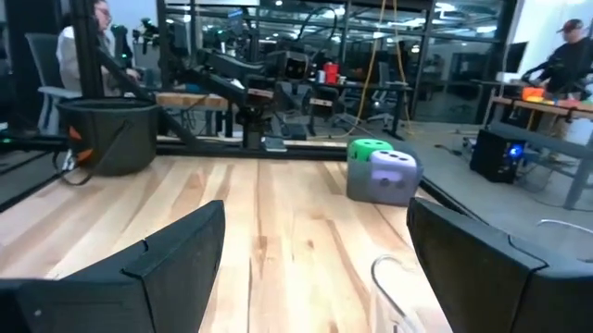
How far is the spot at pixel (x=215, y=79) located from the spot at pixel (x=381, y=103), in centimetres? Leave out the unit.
403.1
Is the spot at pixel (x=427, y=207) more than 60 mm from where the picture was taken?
yes
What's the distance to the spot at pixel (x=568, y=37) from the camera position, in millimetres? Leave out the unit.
3134
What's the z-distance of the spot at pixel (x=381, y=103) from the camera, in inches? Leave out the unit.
175.0
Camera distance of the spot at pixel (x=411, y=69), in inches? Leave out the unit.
177.9
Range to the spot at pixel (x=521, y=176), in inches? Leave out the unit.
120.4
